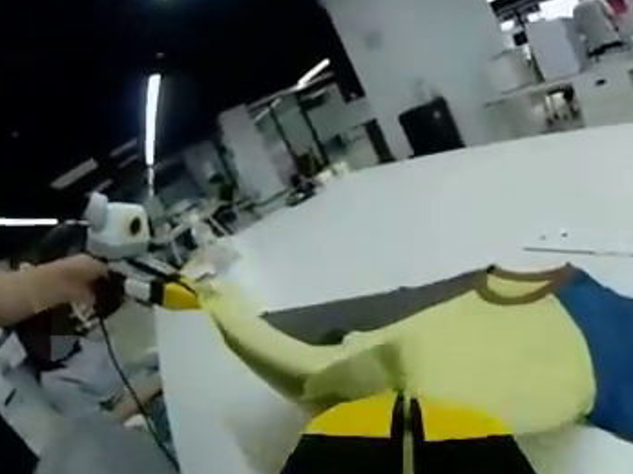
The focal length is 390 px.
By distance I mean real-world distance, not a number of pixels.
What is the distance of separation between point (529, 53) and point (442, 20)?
0.915 metres

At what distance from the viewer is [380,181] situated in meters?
1.456

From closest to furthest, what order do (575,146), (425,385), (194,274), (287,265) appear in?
(425,385) < (575,146) < (287,265) < (194,274)

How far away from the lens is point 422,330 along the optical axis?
46.2cm

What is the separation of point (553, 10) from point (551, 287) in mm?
5234

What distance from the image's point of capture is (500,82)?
235.3cm

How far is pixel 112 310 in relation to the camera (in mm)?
462

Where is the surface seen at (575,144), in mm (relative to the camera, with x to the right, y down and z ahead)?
(625, -231, 774)

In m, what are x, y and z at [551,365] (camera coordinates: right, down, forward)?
(0.208, 0.122, 0.291)

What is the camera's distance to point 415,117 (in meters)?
2.844

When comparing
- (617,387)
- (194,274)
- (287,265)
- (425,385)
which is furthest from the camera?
(194,274)

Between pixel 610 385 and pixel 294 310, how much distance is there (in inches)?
22.61

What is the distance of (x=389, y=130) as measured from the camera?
3.534 metres

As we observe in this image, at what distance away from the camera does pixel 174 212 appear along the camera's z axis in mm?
5899

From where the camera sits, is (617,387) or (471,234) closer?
(617,387)

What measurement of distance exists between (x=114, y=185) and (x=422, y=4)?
5333mm

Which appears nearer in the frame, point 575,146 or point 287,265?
point 575,146

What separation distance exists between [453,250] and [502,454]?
0.593 meters

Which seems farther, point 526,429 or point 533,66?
point 533,66

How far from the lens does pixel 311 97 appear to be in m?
6.208

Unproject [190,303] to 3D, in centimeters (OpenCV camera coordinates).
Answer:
(-14.9, 7.6, 43.0)

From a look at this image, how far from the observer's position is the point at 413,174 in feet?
4.253

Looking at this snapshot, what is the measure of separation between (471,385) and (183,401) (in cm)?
49.9
